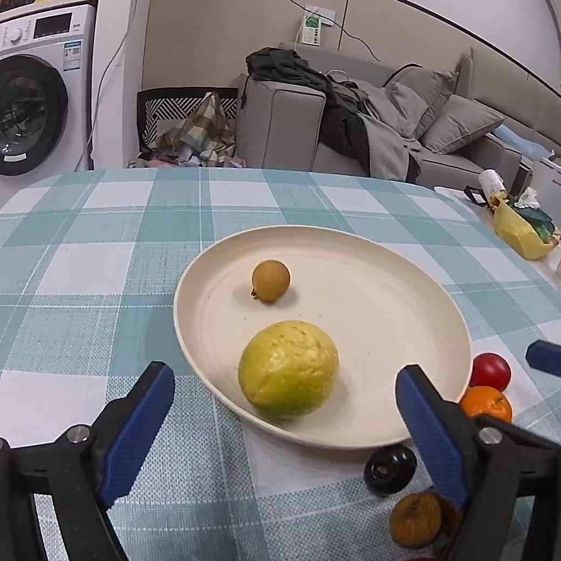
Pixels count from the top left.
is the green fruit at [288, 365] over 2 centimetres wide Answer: Yes
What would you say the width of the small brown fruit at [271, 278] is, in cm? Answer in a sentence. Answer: The span of the small brown fruit at [271, 278] from edge to edge is 2.6 centimetres.
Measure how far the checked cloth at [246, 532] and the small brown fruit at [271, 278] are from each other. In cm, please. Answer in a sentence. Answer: The Euclidean distance from the checked cloth at [246, 532] to the small brown fruit at [271, 278] measures 15.9 centimetres.
